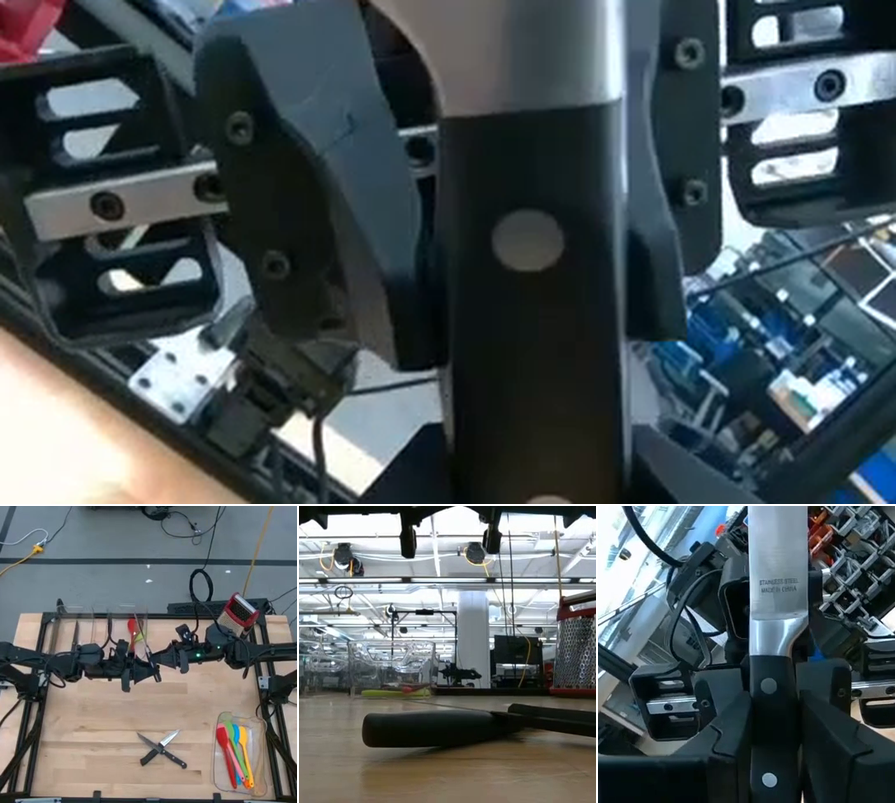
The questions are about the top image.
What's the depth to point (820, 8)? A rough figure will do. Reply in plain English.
Approximately 16 centimetres.
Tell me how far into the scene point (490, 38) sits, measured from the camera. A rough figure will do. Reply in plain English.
7 centimetres.
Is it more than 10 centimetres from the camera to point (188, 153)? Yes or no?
Yes
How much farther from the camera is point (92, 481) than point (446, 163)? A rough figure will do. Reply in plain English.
39 centimetres.
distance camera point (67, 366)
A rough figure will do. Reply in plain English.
54 centimetres, roughly.
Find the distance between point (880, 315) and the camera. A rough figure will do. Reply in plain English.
468 centimetres from the camera.
